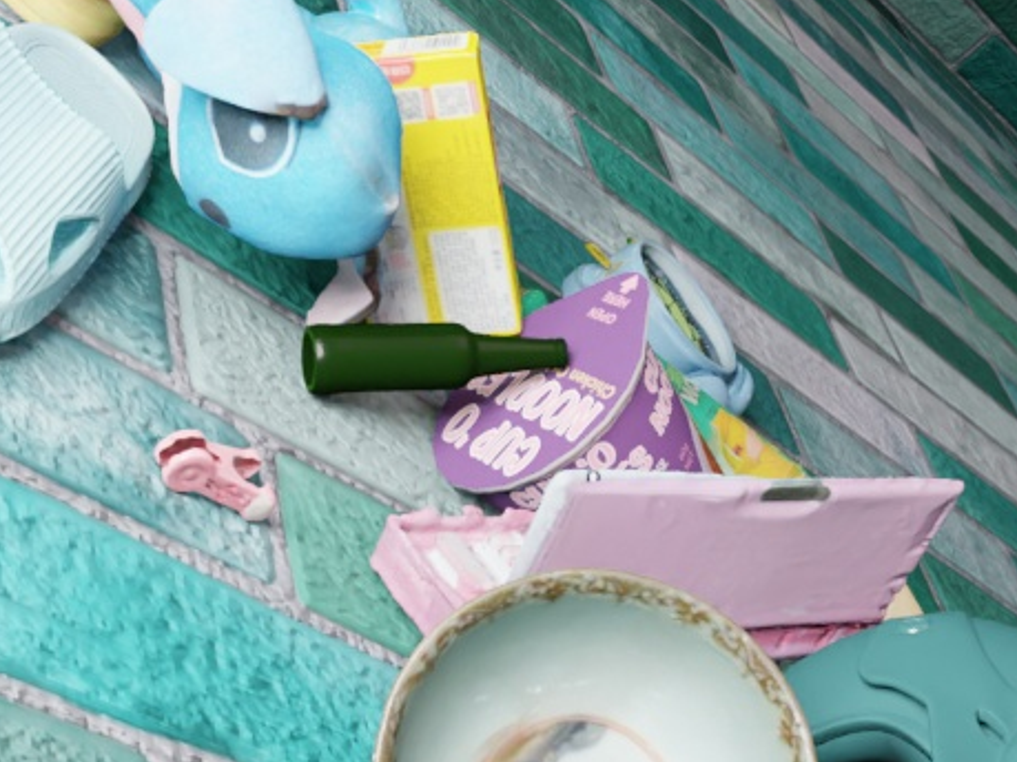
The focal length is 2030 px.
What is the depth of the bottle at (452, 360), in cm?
93.5
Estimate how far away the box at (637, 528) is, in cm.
88.4
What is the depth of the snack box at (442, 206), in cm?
96.8
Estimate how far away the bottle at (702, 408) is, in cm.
109.4
